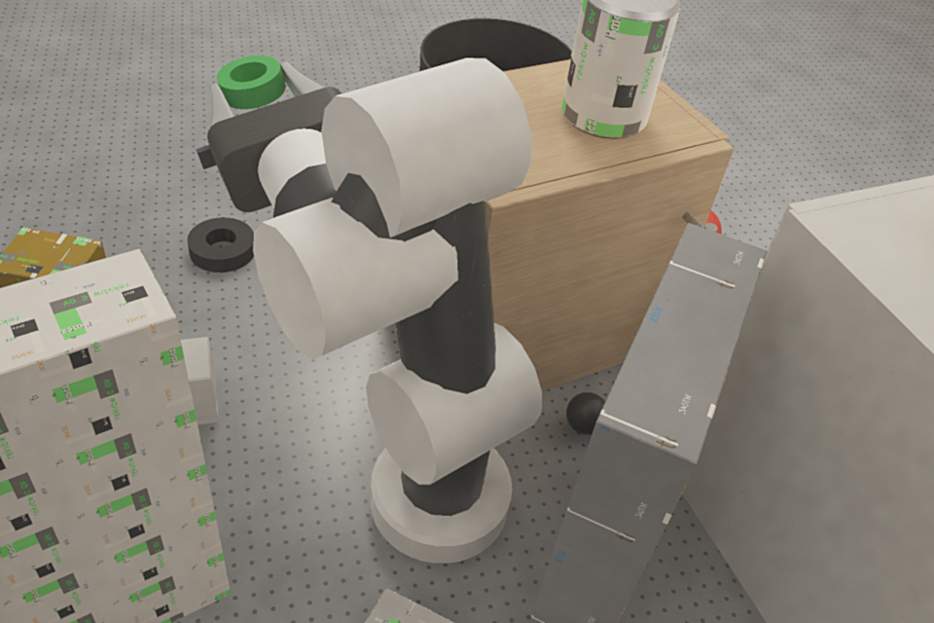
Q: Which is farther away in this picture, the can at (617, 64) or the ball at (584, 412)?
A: ball
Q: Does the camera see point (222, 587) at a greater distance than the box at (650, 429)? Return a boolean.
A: True
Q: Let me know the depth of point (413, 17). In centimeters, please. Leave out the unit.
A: 137.3
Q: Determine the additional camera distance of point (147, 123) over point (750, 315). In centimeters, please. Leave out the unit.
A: 46.1
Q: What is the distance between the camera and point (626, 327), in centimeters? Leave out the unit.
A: 83.2
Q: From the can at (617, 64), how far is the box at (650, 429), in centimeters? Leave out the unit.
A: 32.1
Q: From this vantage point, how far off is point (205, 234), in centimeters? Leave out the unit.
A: 92.7
